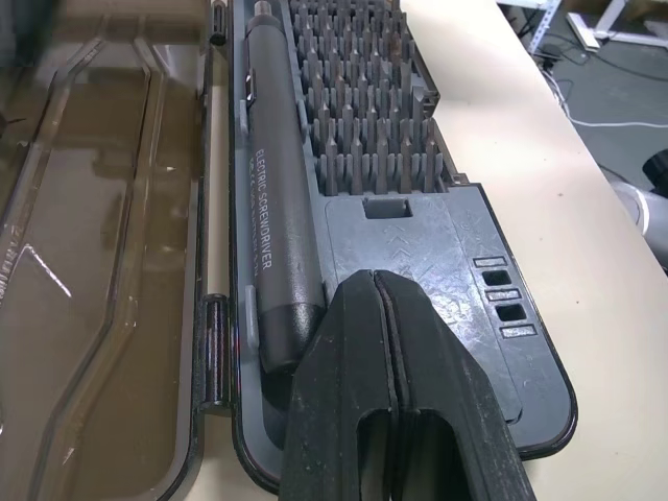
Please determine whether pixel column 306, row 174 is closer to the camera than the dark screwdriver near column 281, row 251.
No.
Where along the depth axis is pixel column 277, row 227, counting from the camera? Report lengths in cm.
10.3
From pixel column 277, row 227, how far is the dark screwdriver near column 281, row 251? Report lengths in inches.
0.3
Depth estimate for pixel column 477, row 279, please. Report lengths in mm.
109
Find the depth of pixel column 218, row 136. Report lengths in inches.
5.2
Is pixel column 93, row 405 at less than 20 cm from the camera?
Yes.
